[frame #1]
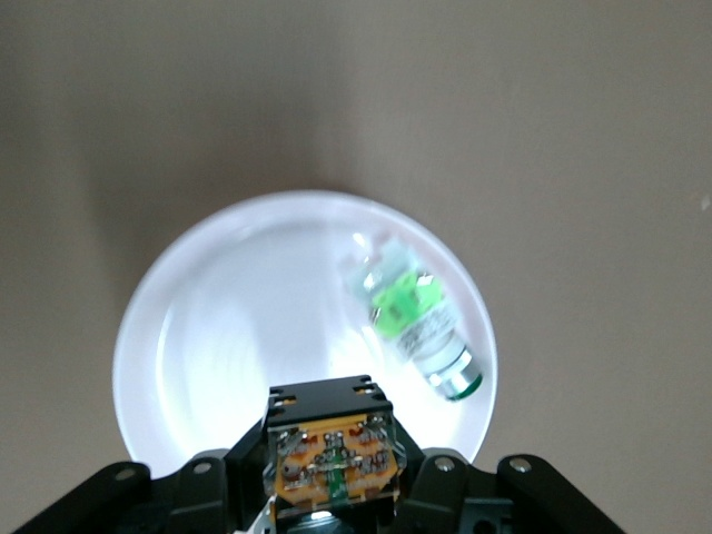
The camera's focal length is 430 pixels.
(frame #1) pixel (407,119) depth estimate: 8in
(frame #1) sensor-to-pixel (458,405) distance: 9in
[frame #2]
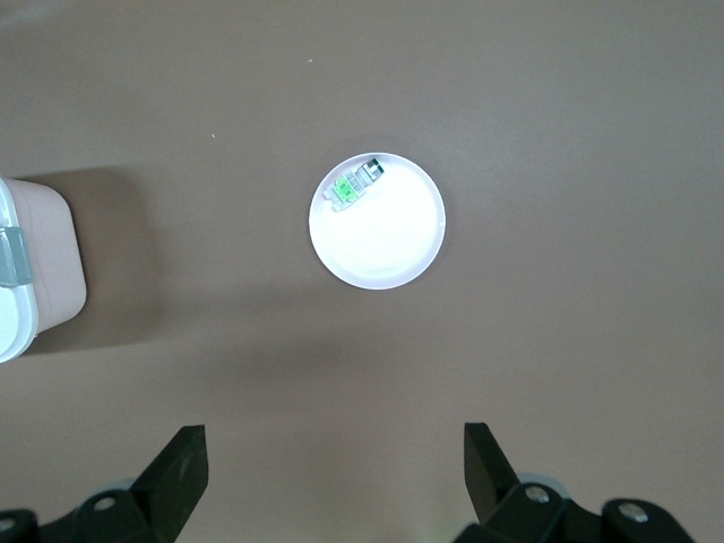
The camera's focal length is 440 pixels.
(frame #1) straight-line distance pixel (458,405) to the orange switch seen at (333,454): 5in
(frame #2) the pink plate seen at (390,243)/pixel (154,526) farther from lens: the pink plate seen at (390,243)
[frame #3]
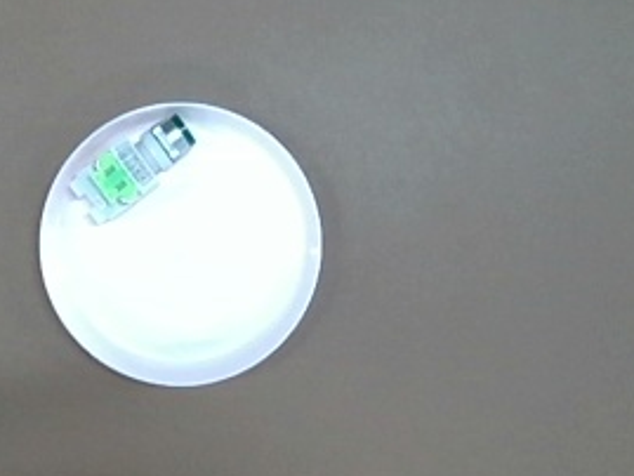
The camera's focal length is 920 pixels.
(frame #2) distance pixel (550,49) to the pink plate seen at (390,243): 13in
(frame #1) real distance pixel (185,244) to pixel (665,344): 10in
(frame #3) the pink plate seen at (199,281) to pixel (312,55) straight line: 6in
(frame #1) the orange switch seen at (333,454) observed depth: 4in
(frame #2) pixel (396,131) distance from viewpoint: 23in
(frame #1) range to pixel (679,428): 10in
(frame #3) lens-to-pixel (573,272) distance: 25in
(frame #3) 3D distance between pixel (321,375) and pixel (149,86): 9in
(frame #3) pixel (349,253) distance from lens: 25in
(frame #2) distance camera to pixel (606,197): 23in
